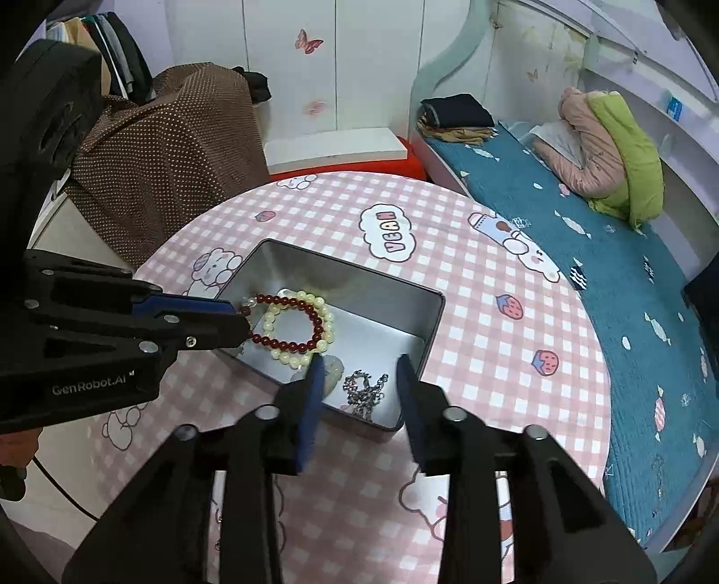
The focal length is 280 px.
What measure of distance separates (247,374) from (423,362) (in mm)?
139

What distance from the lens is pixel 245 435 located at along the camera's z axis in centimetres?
6.6

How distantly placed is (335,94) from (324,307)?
126.8 cm

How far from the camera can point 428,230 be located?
1.005 feet

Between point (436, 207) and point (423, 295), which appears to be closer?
point (423, 295)

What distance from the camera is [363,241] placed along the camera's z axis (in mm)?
296

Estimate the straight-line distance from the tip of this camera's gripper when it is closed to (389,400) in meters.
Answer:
0.083

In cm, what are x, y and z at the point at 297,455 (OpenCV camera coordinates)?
(-1.7, 4.6, 6.7)

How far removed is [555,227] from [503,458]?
0.965 metres

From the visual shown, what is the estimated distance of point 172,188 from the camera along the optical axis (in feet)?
1.755

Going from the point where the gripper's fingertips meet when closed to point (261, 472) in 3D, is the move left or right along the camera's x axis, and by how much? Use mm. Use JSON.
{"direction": "left", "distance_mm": 25}

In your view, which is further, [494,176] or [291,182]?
[494,176]

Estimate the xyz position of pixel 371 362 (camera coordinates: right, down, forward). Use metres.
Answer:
(0.010, 0.055, 0.215)

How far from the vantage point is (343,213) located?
32.6cm

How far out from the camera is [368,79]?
1.027 m

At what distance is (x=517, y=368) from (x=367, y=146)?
3.715 ft

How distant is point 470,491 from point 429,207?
1.081 ft

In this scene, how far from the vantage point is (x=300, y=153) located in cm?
106.9

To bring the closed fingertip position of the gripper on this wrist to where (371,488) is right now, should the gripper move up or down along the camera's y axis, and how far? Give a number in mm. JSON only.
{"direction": "down", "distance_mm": 100}

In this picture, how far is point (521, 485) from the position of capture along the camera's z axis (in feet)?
0.170

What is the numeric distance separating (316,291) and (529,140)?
4.903ft

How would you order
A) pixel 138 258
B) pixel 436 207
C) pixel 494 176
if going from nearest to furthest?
1. pixel 436 207
2. pixel 138 258
3. pixel 494 176

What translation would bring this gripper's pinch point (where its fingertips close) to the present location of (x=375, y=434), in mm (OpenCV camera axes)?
(9, 51, 26)

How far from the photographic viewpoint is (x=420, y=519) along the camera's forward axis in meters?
0.142

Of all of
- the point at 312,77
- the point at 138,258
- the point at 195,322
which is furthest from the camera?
the point at 312,77

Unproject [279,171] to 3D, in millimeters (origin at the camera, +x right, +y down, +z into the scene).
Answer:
(-332, -504, 1046)

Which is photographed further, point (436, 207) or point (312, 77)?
point (312, 77)
